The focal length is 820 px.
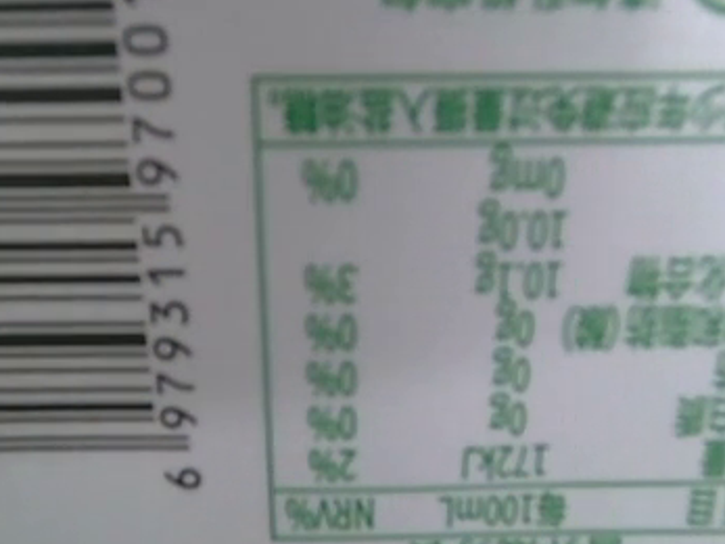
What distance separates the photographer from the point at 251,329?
41 millimetres

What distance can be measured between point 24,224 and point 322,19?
0.057 ft

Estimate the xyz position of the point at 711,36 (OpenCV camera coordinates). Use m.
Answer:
(0.016, -0.011, 0.038)

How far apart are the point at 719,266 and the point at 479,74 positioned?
16 millimetres

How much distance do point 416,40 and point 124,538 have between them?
0.100 ft

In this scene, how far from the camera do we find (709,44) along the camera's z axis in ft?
0.125

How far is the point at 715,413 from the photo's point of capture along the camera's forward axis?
0.044 m

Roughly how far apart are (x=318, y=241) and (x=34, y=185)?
0.014 metres

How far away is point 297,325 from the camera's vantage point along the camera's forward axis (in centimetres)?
4.1

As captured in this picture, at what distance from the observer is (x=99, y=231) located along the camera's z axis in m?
0.039

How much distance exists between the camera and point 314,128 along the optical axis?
0.038 m

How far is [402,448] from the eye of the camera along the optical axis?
0.141 feet

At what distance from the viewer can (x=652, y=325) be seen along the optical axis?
42 millimetres

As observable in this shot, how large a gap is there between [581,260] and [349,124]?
1.3 centimetres

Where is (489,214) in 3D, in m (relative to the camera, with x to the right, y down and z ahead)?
(0.006, -0.003, 0.040)

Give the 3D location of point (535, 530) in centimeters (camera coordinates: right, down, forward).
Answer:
(1.0, 1.4, 4.5)

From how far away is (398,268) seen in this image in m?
0.040

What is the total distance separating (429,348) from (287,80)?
0.015 meters
